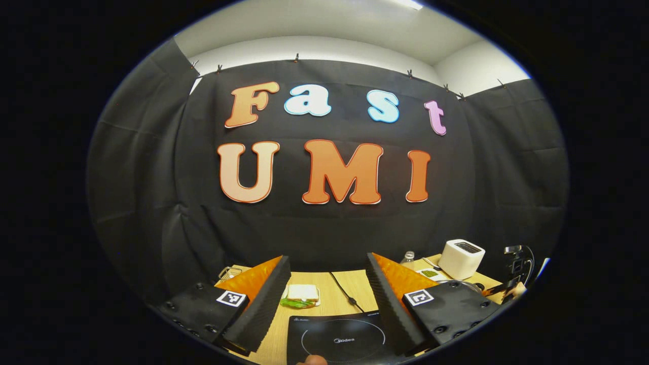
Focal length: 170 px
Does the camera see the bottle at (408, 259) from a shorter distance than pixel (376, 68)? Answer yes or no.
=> Yes
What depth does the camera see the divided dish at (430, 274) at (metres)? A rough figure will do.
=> Approx. 0.49 metres
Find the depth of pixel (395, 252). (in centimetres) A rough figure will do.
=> Approx. 75 centimetres
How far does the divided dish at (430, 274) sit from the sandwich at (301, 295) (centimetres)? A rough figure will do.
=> Approx. 55 centimetres
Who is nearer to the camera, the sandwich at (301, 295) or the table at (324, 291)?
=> The sandwich
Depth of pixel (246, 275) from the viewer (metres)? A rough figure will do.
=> Approx. 0.09 metres
